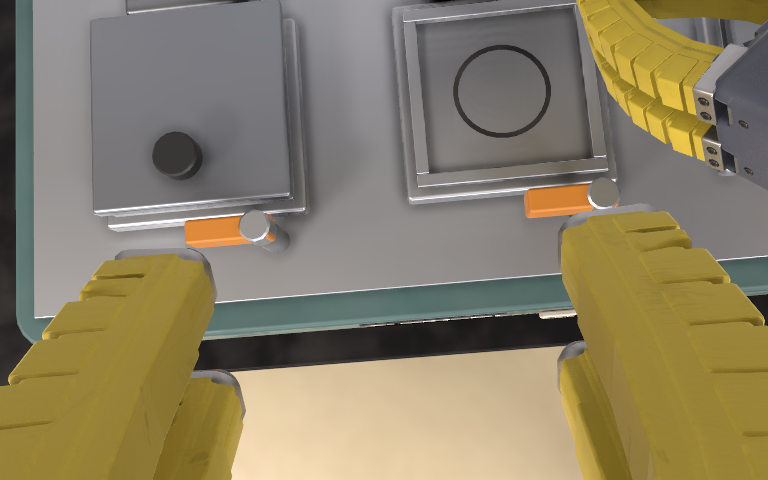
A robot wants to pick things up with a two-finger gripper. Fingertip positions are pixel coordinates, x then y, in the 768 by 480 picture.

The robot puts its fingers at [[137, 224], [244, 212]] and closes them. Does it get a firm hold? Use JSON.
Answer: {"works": false, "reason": "misses"}

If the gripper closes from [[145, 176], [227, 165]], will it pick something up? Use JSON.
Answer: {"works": true}

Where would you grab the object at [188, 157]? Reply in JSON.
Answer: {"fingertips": [[161, 194], [210, 129]]}

